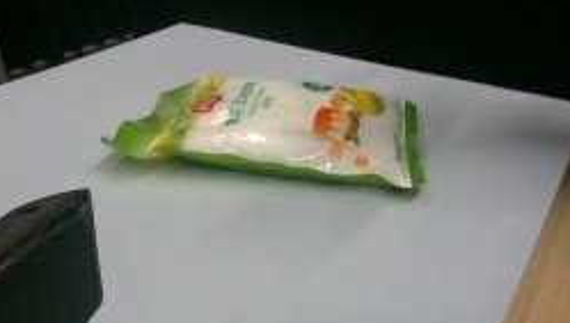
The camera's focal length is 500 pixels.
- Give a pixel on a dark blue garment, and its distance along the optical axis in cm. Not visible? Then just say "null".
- null
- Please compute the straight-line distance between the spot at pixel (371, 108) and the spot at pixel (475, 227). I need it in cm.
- 13.3 centimetres
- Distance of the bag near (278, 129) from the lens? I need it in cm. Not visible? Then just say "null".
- 36.3 centimetres
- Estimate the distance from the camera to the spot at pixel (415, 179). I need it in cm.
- 33.3 centimetres
